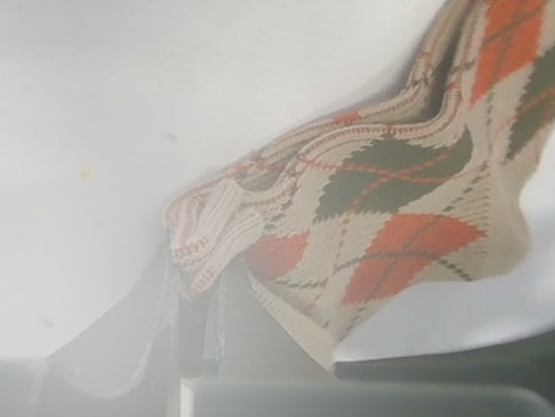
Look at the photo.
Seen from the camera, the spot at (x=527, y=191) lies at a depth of 24.7 centimeters.
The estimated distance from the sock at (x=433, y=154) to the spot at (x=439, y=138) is 0.5 centimeters.
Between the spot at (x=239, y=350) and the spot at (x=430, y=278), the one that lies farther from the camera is the spot at (x=430, y=278).
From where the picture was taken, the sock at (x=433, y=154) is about 18.5 centimeters away.
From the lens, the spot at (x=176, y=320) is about 9.9 centimeters away.
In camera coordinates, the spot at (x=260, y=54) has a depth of 14.9 centimeters.
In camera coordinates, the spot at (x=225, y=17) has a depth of 13.9 centimeters.
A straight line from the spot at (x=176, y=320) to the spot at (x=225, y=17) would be 7.5 centimeters long.
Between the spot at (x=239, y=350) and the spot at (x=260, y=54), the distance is 8.7 centimeters.
